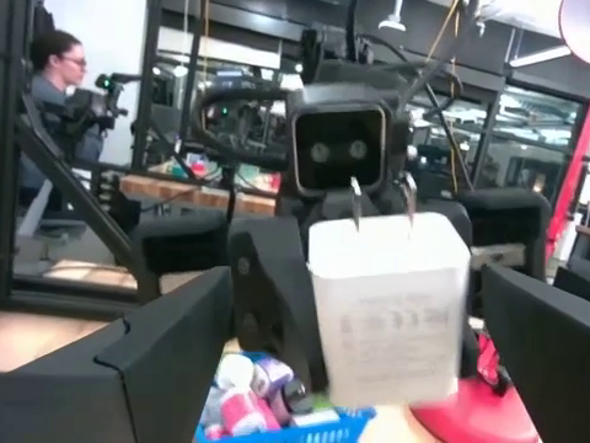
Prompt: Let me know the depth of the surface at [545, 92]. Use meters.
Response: about 4.57 m

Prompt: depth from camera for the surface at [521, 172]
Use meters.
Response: about 4.72 m

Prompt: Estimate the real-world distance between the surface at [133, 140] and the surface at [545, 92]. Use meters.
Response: about 4.81 m

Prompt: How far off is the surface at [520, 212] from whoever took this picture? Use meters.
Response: about 0.17 m

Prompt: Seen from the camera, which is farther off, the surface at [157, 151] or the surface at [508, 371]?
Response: the surface at [157, 151]

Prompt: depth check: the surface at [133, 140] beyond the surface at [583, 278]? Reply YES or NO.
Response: NO

